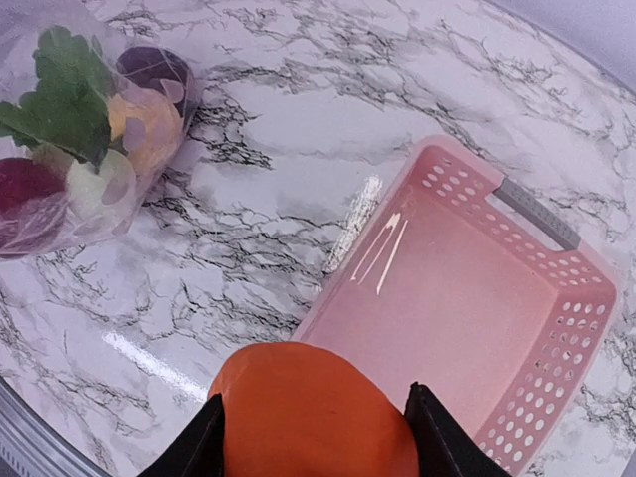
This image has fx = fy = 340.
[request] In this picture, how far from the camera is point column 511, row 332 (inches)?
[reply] around 10.9 in
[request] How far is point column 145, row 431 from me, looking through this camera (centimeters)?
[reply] around 28.0 cm
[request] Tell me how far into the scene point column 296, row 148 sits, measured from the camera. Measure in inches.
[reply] around 12.2 in
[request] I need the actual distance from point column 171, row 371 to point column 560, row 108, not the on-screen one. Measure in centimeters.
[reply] around 49.6 cm
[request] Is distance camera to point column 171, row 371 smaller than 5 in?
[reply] no
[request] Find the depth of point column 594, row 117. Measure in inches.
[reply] around 12.0 in
